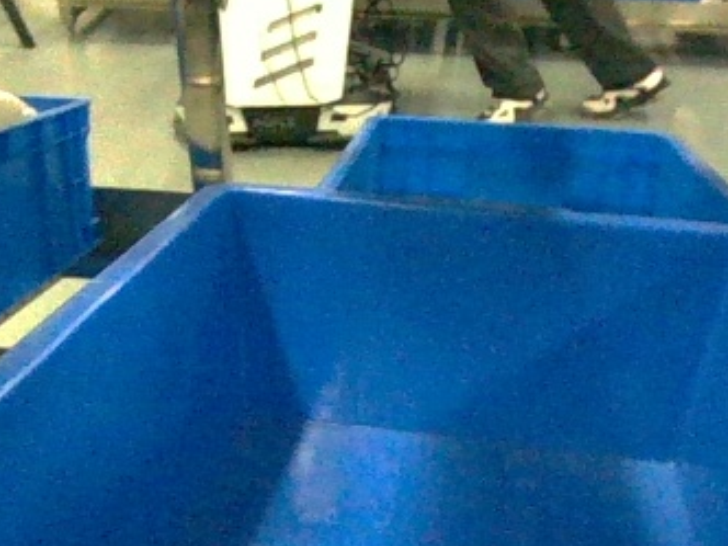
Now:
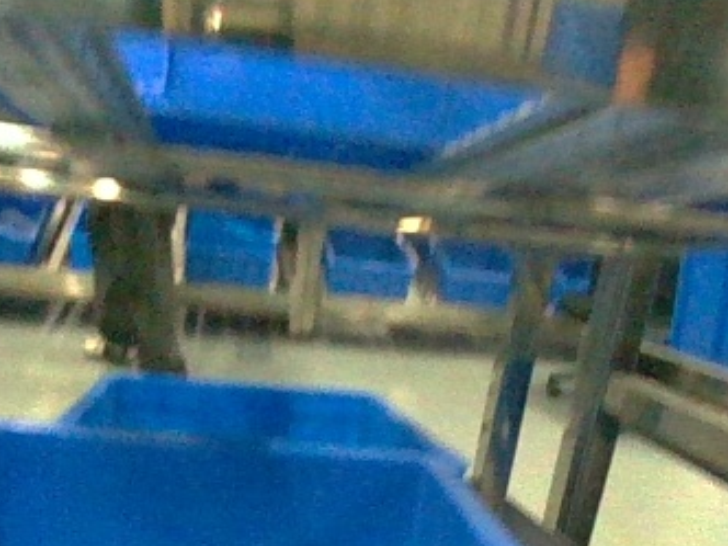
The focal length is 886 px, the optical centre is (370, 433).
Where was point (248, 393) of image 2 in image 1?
[523, 135]
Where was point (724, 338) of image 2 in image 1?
out of view
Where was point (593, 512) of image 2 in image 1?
out of view
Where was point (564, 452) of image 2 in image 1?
out of view
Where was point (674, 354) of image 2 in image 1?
out of view
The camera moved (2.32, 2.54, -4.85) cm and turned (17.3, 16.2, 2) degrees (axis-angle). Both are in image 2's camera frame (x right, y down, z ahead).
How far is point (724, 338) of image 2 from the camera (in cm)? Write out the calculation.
Match in image 1: out of view, so can't triangulate
Depth ≈ 104.8 cm
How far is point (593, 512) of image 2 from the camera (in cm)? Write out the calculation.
Match in image 1: out of view, so can't triangulate
Depth ≈ 109.1 cm
